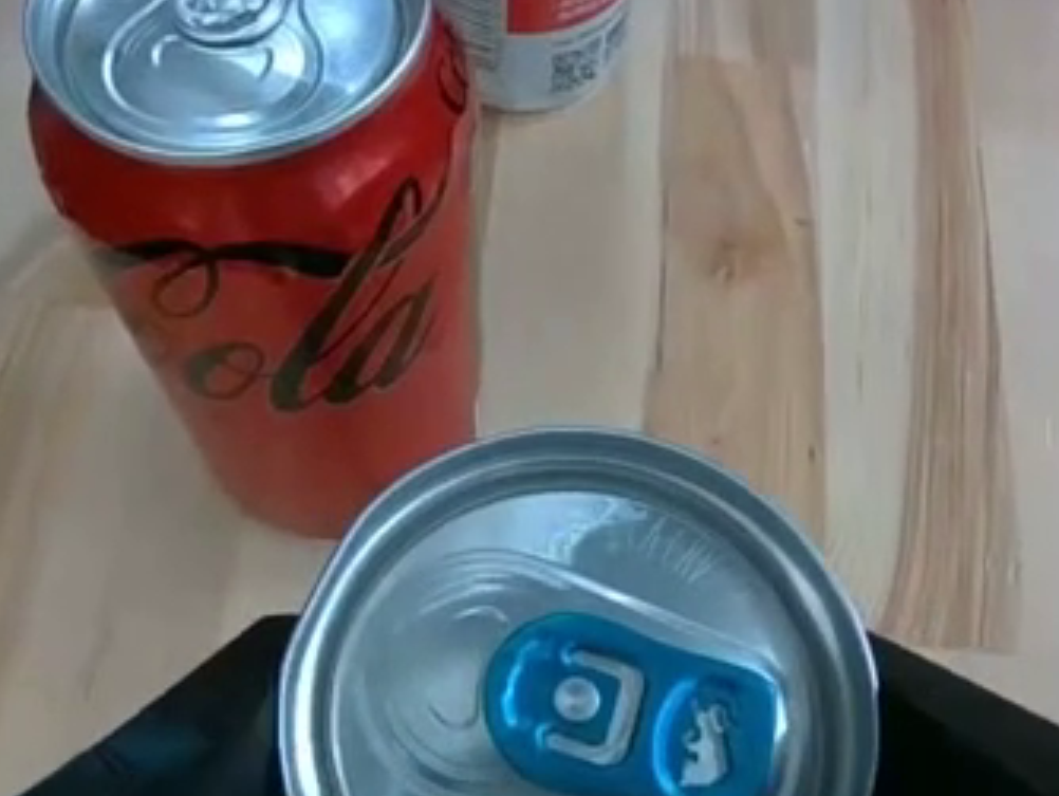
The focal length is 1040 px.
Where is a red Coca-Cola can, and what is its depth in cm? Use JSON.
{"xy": [252, 96], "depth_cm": 13.1}
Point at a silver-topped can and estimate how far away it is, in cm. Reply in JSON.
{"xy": [575, 696], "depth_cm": 8.9}
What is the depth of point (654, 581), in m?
0.094
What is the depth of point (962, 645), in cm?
22.6
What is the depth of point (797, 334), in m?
0.258
